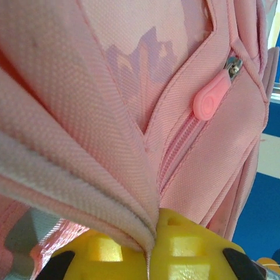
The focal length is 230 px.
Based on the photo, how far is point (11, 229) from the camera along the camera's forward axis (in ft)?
0.256

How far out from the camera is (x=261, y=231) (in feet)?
1.912

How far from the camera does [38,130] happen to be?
52mm

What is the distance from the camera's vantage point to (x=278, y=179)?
0.602 meters

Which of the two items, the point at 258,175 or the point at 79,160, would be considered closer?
the point at 79,160

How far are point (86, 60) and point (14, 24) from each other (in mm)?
17

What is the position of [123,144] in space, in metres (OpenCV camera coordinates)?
(-0.005, 0.001, 0.069)

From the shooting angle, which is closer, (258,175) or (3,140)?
(3,140)

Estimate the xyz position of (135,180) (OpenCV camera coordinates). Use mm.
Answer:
(-1, 13, 73)

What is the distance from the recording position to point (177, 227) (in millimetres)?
76

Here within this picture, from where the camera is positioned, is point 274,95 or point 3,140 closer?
point 3,140

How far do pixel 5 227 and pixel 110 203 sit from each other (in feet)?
0.132

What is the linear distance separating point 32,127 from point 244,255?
0.204 ft

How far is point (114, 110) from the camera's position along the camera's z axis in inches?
2.58

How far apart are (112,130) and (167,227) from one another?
0.038 meters

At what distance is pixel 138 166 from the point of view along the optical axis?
0.074m

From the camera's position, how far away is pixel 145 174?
7.7 centimetres
